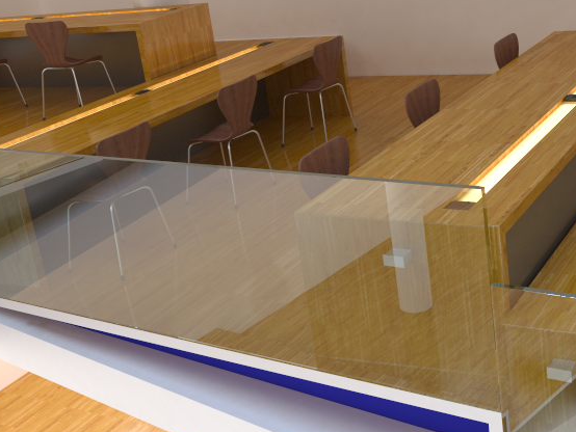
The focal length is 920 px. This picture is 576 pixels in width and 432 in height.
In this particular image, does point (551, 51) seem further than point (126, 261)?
Yes

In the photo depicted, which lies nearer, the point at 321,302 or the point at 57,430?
the point at 321,302

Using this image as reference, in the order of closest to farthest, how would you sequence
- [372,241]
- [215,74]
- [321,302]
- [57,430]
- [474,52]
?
1. [372,241]
2. [321,302]
3. [215,74]
4. [474,52]
5. [57,430]

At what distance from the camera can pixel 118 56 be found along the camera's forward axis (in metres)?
7.24

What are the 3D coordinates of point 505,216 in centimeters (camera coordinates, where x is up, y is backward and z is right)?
(0, -294, 70)

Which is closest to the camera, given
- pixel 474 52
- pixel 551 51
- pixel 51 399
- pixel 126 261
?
pixel 126 261

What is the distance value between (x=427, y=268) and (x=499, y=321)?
279mm

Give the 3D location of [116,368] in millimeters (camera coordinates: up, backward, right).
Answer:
(-667, -4113, -750)

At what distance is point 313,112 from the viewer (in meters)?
7.08

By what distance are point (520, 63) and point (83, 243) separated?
2563mm

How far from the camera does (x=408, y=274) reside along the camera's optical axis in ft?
9.89

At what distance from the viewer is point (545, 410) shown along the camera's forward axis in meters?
2.89

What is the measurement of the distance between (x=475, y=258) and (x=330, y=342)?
734 millimetres

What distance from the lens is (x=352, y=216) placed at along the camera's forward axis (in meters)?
3.06

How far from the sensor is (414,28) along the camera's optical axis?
7787 millimetres

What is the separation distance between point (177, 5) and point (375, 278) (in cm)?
419

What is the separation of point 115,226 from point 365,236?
1232 millimetres

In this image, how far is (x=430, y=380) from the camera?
312 cm

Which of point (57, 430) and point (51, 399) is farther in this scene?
point (51, 399)

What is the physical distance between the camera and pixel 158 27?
6209 millimetres

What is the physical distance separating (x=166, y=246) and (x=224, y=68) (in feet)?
9.00

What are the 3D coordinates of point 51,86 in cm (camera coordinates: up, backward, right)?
(109, -776, -198)

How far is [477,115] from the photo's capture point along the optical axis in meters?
4.13
